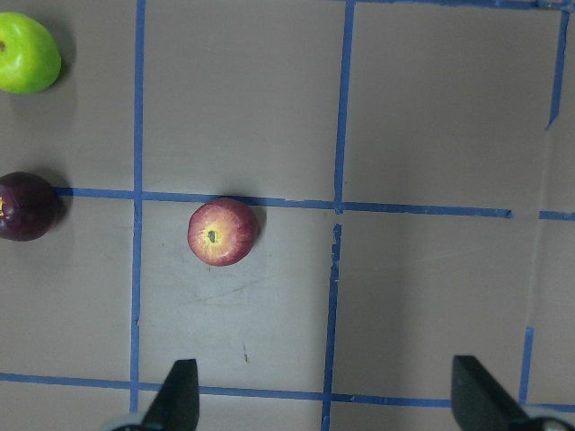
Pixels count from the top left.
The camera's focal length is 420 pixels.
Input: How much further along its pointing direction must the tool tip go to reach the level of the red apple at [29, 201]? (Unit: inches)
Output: 11.5 inches
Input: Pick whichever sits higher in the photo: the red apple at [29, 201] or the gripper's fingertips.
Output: the red apple at [29, 201]
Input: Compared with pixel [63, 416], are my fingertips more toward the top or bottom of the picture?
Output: top
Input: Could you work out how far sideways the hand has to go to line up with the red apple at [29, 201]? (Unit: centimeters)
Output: 29.5 centimeters to the left
